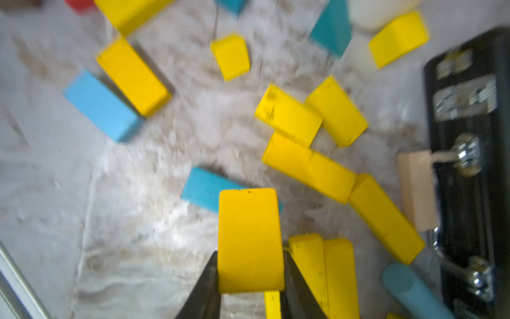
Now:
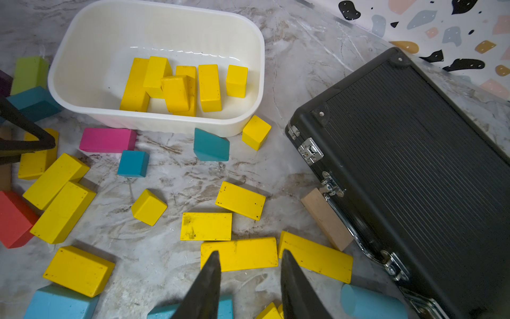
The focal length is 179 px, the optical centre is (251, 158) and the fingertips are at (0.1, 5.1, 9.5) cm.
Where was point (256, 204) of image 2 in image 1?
[355, 126]
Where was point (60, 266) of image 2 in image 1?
[118, 58]
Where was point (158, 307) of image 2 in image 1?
[203, 169]
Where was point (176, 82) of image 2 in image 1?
out of view
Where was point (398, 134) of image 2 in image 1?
out of view
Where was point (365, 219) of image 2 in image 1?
[475, 218]
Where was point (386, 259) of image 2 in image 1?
[474, 268]
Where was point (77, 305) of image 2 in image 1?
[124, 113]
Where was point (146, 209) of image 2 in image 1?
[228, 55]
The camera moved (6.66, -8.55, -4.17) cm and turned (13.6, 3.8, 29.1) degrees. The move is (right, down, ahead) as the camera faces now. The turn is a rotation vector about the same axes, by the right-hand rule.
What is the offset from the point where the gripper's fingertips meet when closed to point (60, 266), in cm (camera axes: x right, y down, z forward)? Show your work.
Same point in image 1: (118, 58)
Lens distortion: small, but non-square pixels can throw off triangulation
Estimated depth ≈ 19.4 cm
Right of the camera ≈ -20.7 cm
Down from the camera ≈ 10.9 cm
From the fingertips = (right, down, depth) - fingertips = (-20.7, 10.9, 19.4) - (0.1, 5.1, 9.5) = (-20.8, 5.8, 9.9) cm
Between the fingers? no
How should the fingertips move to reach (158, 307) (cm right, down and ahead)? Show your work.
Same point in image 1: (203, 169)
Lens distortion: small, but non-square pixels can throw off triangulation
Estimated depth ≈ 19.8 cm
Right of the camera ≈ -10.2 cm
Down from the camera ≈ 15.4 cm
From the fingertips = (right, down, depth) - fingertips = (-10.2, 15.4, 19.8) - (0.1, 5.1, 9.5) = (-10.3, 10.3, 10.3) cm
Between the fingers? no
